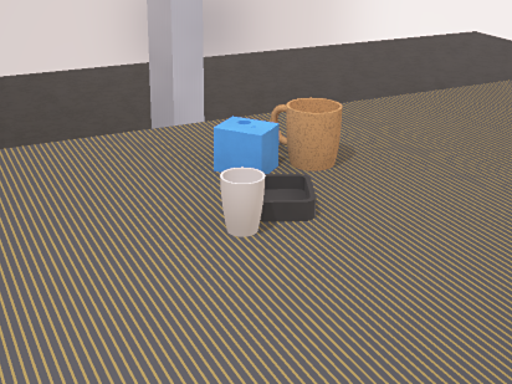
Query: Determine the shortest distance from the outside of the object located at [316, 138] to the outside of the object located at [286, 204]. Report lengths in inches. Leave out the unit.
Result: 2.7
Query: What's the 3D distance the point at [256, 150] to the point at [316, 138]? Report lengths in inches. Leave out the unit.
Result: 3.2
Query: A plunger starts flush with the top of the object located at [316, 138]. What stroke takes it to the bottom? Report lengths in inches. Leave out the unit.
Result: 3.1
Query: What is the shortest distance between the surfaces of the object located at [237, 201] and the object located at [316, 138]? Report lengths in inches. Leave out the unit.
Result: 6.6
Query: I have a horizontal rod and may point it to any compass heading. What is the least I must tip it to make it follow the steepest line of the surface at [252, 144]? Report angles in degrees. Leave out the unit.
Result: 90
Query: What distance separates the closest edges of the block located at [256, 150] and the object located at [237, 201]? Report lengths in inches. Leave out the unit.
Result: 4.9
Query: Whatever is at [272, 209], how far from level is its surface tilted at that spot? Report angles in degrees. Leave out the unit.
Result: 89
